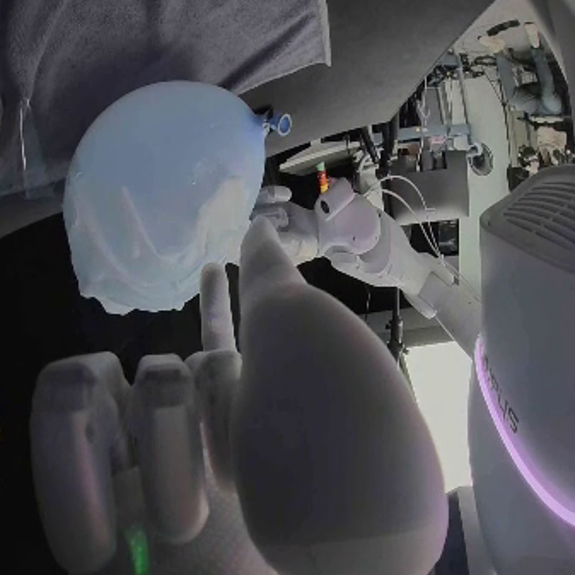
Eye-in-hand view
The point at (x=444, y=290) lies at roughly 46.8 cm from the camera.
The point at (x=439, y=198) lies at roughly 108.0 cm from the camera.
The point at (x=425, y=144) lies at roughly 102.8 cm from the camera.
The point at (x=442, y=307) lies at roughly 46.3 cm from the camera.
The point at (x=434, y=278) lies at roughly 48.3 cm from the camera.
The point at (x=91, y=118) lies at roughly 13.8 cm from the camera.
